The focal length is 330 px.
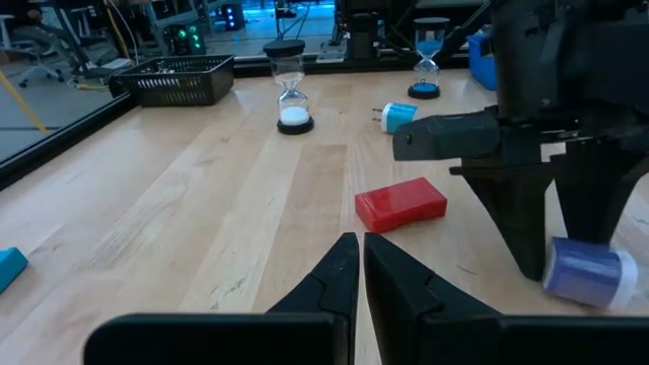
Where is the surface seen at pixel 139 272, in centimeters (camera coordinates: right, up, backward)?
(-13.0, -6.0, -22.5)

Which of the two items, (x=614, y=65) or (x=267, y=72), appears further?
(x=267, y=72)

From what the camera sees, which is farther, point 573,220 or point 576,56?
point 573,220

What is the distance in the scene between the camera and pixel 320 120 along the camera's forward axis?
42.3 cm

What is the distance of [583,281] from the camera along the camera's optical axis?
0.562ft

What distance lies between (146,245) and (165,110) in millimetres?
319

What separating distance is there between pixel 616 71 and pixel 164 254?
0.28 m

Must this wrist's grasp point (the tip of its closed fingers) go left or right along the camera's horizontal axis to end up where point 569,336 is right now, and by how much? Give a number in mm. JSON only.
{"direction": "right", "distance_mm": 16}

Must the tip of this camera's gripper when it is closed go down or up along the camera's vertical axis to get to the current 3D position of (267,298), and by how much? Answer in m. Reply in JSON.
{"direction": "down", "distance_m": 0.050}

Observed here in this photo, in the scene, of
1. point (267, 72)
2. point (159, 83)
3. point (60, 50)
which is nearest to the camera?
point (159, 83)

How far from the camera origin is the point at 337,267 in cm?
7.9

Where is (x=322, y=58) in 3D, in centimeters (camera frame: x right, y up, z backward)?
(-0.8, 23.4, -60.1)

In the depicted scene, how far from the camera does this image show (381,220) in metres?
0.23

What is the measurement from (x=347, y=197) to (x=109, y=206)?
0.22 meters

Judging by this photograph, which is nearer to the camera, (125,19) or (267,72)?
(267,72)

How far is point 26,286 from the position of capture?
0.725ft

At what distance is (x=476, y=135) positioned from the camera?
0.15 metres

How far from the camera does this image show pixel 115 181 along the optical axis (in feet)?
1.09

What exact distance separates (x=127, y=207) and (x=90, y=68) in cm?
422.4

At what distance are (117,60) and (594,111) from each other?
457.1cm

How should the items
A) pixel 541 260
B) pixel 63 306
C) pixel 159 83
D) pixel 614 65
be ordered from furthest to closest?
1. pixel 159 83
2. pixel 63 306
3. pixel 541 260
4. pixel 614 65

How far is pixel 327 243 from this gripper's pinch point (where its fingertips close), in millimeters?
128

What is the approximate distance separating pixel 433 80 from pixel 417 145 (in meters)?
0.35

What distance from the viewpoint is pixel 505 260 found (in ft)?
0.69

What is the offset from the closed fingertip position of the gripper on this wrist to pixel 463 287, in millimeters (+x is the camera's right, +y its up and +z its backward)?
(72, -42, -87)

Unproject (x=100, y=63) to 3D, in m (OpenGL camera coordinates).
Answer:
(-2.537, 1.375, -3.644)

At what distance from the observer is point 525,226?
178 mm
